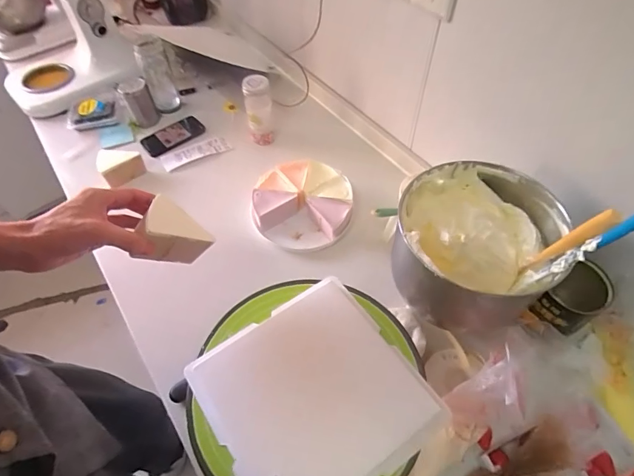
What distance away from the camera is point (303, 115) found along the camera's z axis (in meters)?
1.02

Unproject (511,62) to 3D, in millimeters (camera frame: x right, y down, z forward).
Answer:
(371, -333, 750)

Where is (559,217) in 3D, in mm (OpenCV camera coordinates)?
(340, -29, 551)

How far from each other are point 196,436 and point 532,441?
16.61 inches

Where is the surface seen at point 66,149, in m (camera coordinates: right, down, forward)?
(-0.614, -0.218, 0.966)

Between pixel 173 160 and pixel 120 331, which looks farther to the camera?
pixel 120 331

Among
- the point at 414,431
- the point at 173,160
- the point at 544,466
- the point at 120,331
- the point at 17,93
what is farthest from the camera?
the point at 120,331

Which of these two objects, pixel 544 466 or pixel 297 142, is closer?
pixel 544 466

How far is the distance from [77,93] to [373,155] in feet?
2.56

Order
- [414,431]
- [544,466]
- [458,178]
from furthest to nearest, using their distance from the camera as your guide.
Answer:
[458,178]
[544,466]
[414,431]

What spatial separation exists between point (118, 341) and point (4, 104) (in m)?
0.96

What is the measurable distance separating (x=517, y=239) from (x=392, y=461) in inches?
13.74

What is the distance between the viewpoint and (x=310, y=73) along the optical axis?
3.333 feet

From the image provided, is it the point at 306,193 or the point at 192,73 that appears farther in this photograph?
the point at 192,73

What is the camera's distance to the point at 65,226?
0.41 metres

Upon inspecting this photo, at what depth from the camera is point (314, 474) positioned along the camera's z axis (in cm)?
42.8

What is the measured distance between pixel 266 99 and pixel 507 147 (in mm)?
578

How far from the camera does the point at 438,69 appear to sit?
0.81m

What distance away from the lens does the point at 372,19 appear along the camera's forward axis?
78.0 centimetres

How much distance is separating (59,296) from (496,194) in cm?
163.4

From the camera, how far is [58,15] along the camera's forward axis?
1.25m

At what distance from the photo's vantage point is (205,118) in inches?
39.59

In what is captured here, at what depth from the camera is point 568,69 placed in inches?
29.30
